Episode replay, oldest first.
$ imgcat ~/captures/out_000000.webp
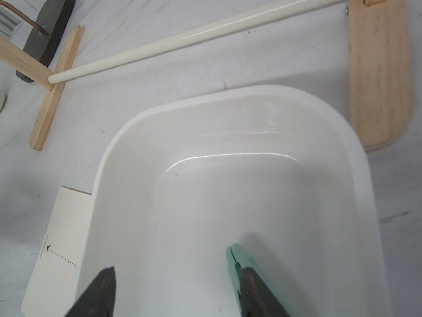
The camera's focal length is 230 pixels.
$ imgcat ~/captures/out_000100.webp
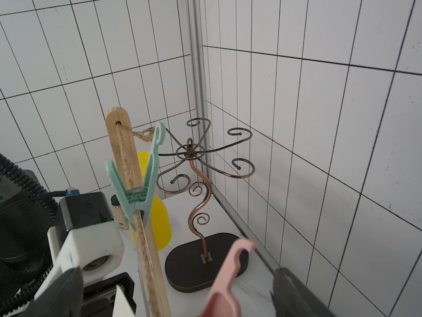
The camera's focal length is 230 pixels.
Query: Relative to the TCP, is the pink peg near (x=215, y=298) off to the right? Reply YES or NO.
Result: YES
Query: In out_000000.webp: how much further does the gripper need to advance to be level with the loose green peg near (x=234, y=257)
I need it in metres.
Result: Roughly 0.042 meters ahead of the tips.
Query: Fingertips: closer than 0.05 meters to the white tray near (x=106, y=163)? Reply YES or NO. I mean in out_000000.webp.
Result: NO
